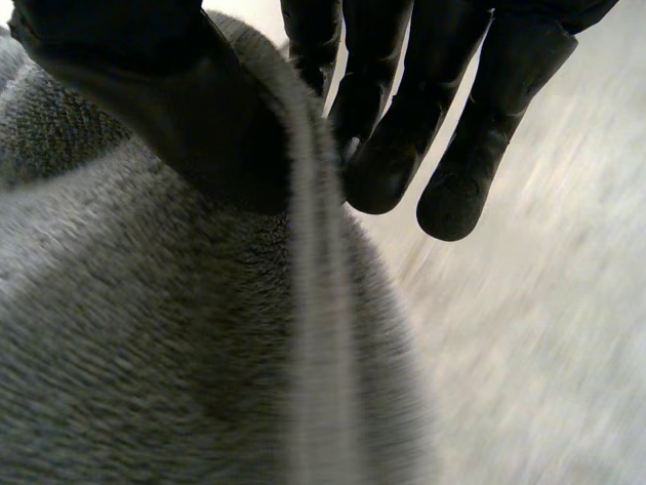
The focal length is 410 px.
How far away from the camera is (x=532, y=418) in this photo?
503 millimetres

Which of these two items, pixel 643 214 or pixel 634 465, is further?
pixel 643 214

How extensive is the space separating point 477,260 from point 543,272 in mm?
92

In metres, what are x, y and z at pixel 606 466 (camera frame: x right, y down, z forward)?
(0.324, 0.256, 0.463)

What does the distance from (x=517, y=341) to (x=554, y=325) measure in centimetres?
5.5

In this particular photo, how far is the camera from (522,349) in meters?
0.544

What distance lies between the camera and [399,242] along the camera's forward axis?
64.9cm

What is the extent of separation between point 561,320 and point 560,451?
0.165 metres

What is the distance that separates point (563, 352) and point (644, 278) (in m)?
0.156

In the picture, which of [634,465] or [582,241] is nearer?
[634,465]

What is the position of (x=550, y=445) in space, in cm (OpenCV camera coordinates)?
(27.2, 24.4, 48.4)

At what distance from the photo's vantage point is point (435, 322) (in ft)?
1.917

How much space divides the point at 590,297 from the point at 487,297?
134mm

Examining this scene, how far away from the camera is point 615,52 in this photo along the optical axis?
28.09 inches

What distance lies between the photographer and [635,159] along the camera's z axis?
2.080 feet

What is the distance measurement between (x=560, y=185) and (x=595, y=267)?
14.3 cm

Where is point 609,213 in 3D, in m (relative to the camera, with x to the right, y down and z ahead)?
(0.428, -0.043, 0.602)

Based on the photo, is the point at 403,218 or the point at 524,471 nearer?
the point at 524,471

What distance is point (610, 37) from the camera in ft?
2.393

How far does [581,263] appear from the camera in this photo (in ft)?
1.902

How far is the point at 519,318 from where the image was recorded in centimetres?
56.3
